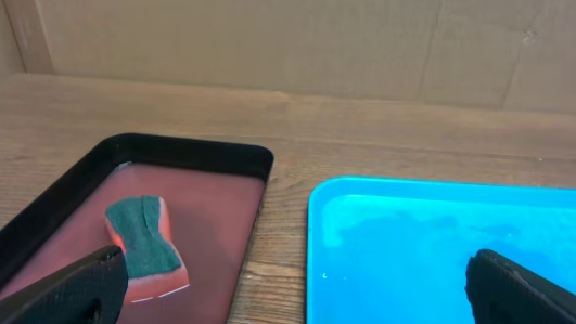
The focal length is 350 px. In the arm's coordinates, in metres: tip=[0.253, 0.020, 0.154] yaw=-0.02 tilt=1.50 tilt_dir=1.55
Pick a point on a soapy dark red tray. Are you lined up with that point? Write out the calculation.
Soapy dark red tray: at (202, 159)
Where the gripper would land if lowered vertically: below the picture
Error right in the picture ≈ -0.098 m
Error up in the picture ≈ 0.262 m
Picture right, in the arm's axes = (cos(yaw), sin(yaw)) = (cos(-0.02), sin(-0.02)) = (1.000, -0.020)
Picture up, in the arm's axes = (-sin(yaw), cos(yaw)) = (0.020, 1.000)
Move = error right × picture right + error up × picture up = -0.098 × (1.000, -0.020) + 0.262 × (0.020, 1.000) = (-0.093, 0.264) m
Target = tip + move = (0.253, 0.020) + (-0.093, 0.264) = (0.160, 0.284) m
Length of the move = √((-0.093)² + 0.264²) = 0.280 m
Lined up (within 0.02 m)? 0.280 ≥ 0.02, so no
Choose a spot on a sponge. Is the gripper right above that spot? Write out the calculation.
Sponge: at (139, 230)
Where the gripper would land if lowered vertically: below the picture
Error right in the picture ≈ -0.120 m
Error up in the picture ≈ 0.144 m
Picture right, in the arm's axes = (cos(yaw), sin(yaw)) = (cos(-0.02), sin(-0.02)) = (1.000, -0.020)
Picture up, in the arm's axes = (-sin(yaw), cos(yaw)) = (0.020, 1.000)
Move = error right × picture right + error up × picture up = -0.120 × (1.000, -0.020) + 0.144 × (0.020, 1.000) = (-0.117, 0.146) m
Target = tip + move = (0.253, 0.020) + (-0.117, 0.146) = (0.136, 0.166) m
Length of the move = √((-0.117)² + 0.146²) = 0.187 m
Lined up (within 0.02 m)? 0.187 ≥ 0.02, so no
